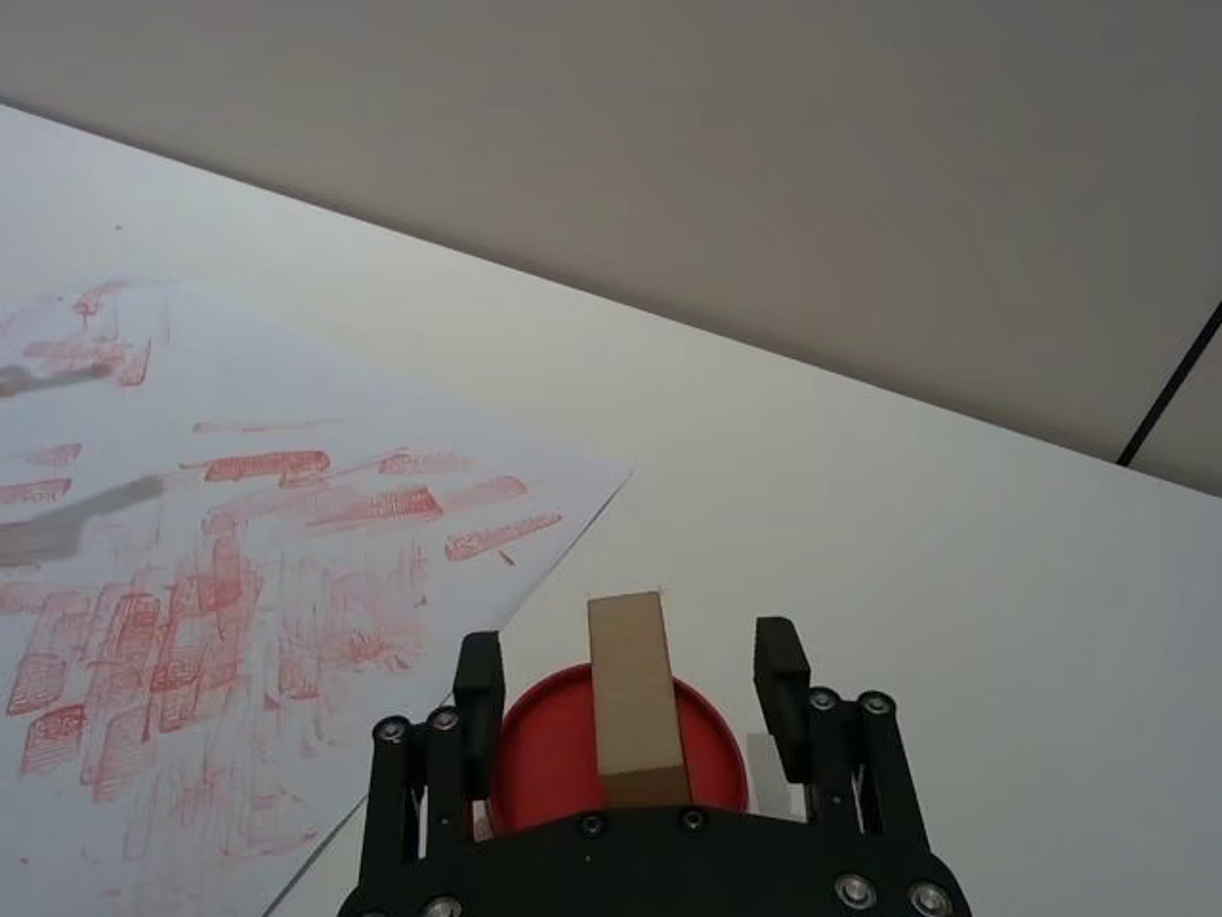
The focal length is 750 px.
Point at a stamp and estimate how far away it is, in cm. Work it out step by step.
Location: (634, 698)
Edge pixels: (595, 707), (674, 696)
Apparent size = √((674 - 595)² + (707 - 696)²) = 80 px
True size ≈ 1.5 cm
Distance = focal length · true size / apparent size = 750 · 1.5 / 80 = 14.1 cm
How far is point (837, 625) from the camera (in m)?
0.240
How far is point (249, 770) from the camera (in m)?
0.182
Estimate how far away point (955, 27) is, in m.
0.293
